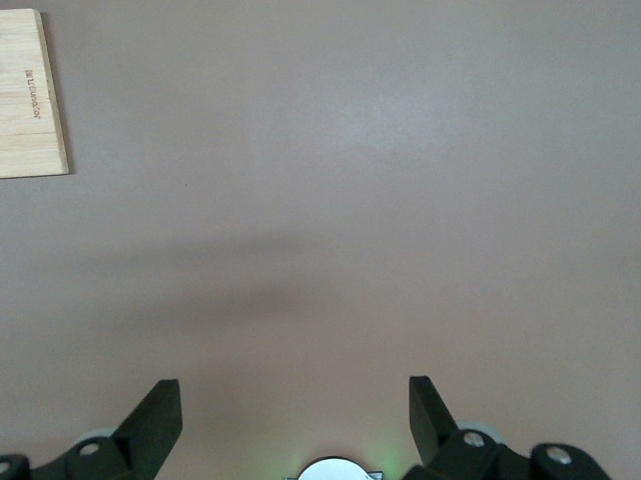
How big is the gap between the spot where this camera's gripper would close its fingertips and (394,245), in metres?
0.499

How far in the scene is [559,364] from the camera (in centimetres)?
68.1

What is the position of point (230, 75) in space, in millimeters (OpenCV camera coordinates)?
(-142, -256, 595)

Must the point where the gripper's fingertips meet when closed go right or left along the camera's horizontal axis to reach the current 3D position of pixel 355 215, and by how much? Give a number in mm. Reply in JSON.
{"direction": "right", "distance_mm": 63}

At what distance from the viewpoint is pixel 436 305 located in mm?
662

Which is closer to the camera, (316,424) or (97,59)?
(97,59)

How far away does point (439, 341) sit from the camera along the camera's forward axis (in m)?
0.674

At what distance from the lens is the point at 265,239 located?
2.102 ft

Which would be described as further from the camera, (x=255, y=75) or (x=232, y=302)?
(x=232, y=302)

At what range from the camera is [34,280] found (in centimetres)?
65.2

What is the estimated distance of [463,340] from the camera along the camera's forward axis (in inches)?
26.50

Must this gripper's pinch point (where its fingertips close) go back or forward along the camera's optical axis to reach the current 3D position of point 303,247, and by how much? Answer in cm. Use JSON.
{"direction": "forward", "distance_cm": 48.0}

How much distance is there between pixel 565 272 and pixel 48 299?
0.883 meters

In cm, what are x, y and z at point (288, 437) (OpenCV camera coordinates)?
(-6.3, 36.0, 70.7)

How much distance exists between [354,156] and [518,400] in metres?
0.526

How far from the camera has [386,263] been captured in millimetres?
648

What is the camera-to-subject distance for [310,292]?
657 mm

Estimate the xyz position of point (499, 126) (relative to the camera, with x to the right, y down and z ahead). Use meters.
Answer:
(0.278, -0.182, 0.609)

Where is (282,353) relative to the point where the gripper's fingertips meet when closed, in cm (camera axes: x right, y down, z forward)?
(-5.9, 13.6, 51.3)

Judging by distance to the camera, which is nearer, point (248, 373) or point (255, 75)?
point (255, 75)

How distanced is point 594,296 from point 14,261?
0.987 meters

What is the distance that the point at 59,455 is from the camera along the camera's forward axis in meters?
0.712

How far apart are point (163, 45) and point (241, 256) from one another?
34.7cm

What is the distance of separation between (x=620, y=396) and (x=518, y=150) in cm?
48.7

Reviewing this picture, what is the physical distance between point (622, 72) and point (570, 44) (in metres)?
0.094
